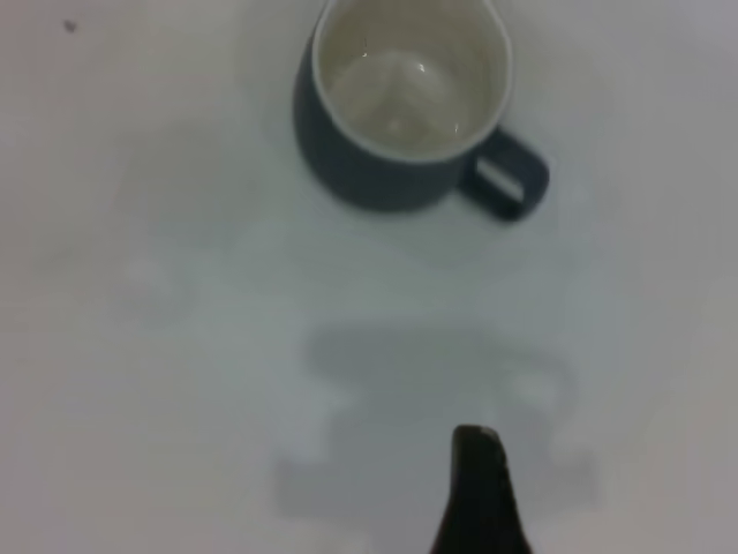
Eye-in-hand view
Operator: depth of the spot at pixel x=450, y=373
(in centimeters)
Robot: around 35.6 centimeters
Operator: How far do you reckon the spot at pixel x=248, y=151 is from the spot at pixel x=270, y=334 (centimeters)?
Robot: around 9.3 centimeters
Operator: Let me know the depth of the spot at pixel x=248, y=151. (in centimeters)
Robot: around 35.5 centimeters
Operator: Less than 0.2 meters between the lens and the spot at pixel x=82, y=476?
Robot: nope
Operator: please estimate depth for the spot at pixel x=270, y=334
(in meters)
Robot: around 0.346 meters
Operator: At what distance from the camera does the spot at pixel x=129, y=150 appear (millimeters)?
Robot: around 348 millimeters
